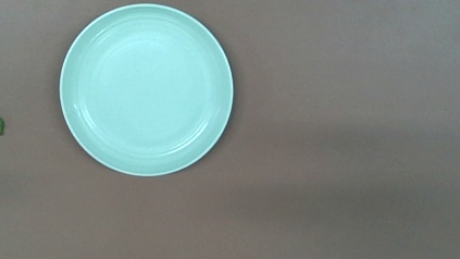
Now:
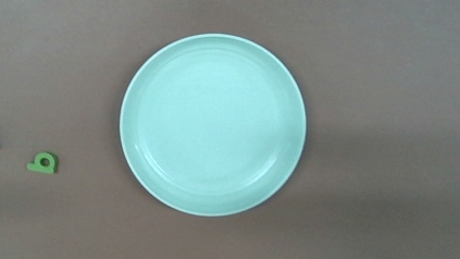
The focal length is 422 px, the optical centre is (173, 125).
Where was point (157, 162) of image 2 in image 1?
[96, 125]
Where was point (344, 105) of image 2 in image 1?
[270, 74]
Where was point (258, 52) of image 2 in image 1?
[189, 22]
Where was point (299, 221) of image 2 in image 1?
[229, 182]
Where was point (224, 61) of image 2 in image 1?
[159, 30]
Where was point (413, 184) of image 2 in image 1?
[333, 149]
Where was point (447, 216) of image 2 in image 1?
[363, 178]
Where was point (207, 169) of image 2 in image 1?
[143, 132]
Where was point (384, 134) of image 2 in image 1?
[307, 102]
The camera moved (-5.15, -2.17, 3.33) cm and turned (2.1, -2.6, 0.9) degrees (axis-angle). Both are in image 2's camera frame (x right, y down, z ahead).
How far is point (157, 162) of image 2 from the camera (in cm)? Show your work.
Same point in image 1: (96, 125)
Lens distortion: small
With the camera's turn undone = (96, 125) rotated by (-2.1, 2.6, -0.9) degrees = (116, 141)
Parallax in x = 116 − 157 = -41 px
Pixels from centre = 116 − 173 = -57 px
Depth = (focal length × move right − pixels from centre × move ahead) ÷ parallax = (422 × (-5.15) − (-57) × 3.33) ÷ (-41) = (-2173.3 − (-189.81)) ÷ (-41) = -1983.49 ÷ (-41) = 48.4 cm
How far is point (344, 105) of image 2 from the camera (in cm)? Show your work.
Same point in image 1: (270, 74)
Lens distortion: small
With the camera's turn undone = (270, 74) rotated by (-2.1, 2.6, -0.9) degrees = (289, 87)
Parallax in x = 289 − 344 = -55 px
Pixels from centre = 289 − 173 = 116 px
Depth = (focal length × move right − pixels from centre × move ahead) ÷ parallax = (422 × (-5.15) − 116 × 3.33) ÷ (-55) = (-2173.3 − 386.28) ÷ (-55) = -2559.58 ÷ (-55) = 46.5 cm
